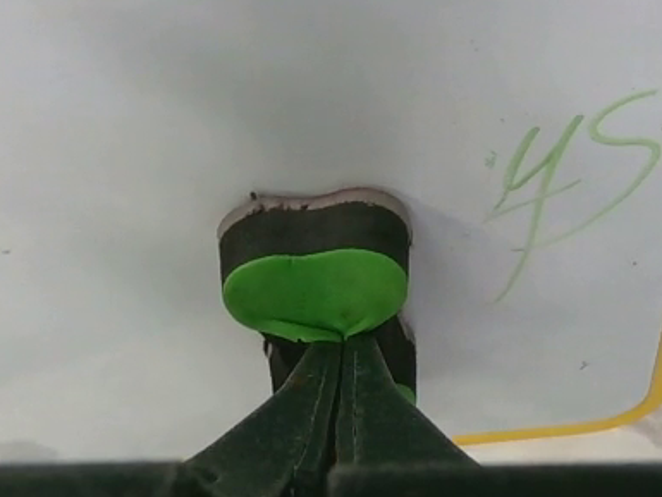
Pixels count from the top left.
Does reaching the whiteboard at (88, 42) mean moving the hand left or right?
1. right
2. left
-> 2.
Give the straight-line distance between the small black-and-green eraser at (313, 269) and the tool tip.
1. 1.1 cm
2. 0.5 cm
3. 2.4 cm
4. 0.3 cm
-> 3.
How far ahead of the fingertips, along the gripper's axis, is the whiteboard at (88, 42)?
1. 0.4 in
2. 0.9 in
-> 2.
